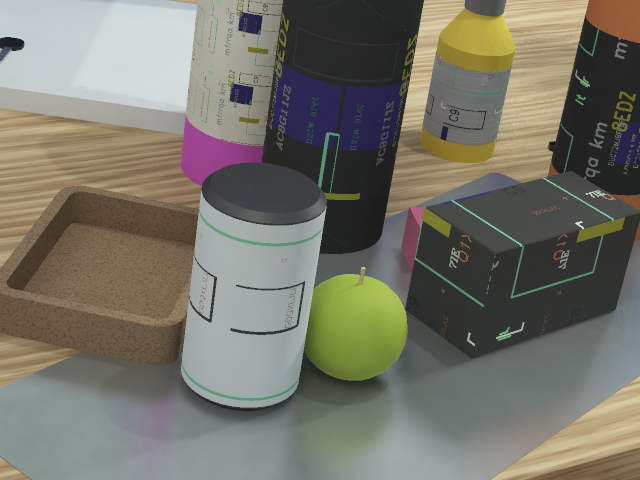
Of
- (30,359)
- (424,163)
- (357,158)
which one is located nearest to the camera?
(30,359)

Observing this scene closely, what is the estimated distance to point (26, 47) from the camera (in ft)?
3.880

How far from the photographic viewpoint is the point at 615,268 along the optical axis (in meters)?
0.950

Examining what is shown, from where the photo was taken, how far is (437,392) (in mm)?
860

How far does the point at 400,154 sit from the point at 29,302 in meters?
0.392

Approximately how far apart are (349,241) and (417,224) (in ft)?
0.155

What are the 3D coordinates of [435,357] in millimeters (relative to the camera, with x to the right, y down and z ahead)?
(69, 70, 893)

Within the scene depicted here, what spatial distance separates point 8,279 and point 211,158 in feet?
0.731

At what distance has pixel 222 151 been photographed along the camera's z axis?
1.031m

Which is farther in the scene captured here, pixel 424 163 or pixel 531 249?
pixel 424 163

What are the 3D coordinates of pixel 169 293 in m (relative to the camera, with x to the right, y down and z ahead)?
(-0.091, 0.032, 0.909)

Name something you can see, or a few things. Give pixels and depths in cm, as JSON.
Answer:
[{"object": "key", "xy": [9, 46], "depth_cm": 117.2}, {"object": "box", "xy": [520, 261], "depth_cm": 88.2}]

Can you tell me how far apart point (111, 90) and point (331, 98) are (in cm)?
25.7

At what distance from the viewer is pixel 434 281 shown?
90.9 cm

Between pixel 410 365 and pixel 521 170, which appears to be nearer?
pixel 410 365

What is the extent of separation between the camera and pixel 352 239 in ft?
3.243

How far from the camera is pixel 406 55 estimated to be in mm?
943

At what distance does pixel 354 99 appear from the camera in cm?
93.6
